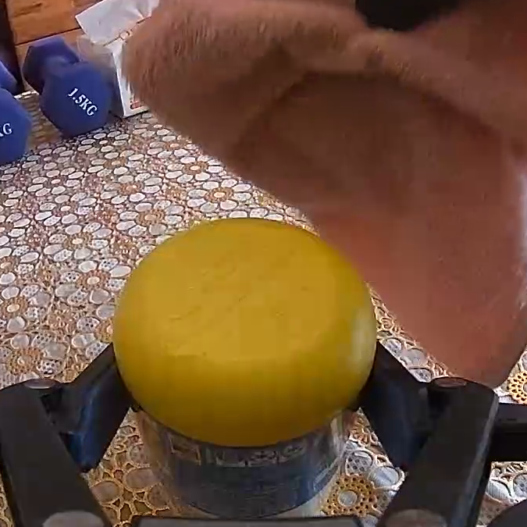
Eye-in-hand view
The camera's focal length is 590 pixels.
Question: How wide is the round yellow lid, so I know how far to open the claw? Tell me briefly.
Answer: The round yellow lid: about 2.2 in.

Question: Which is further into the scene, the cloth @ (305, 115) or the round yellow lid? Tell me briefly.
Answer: the cloth

